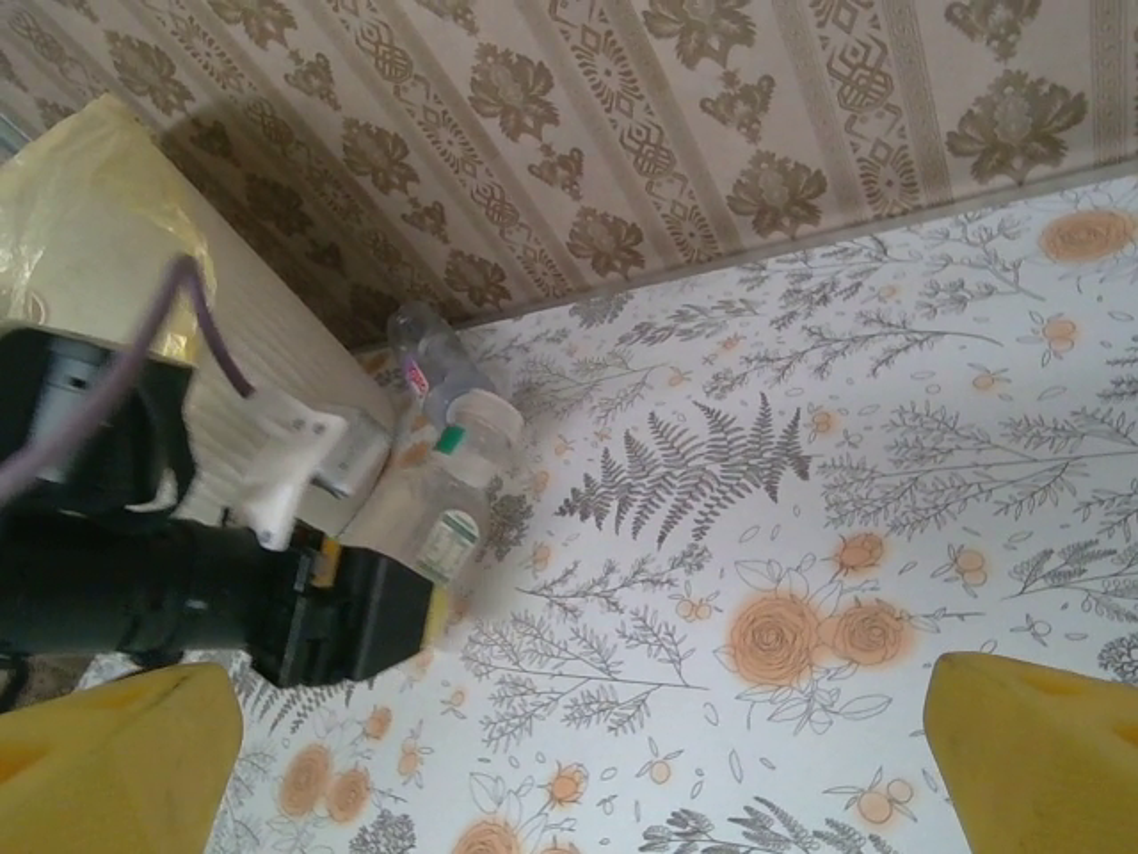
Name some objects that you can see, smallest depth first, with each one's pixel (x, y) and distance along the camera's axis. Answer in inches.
- clear plastic bottle: [431, 516]; 16.0 in
- clear plastic bottle: [436, 365]; 20.3 in

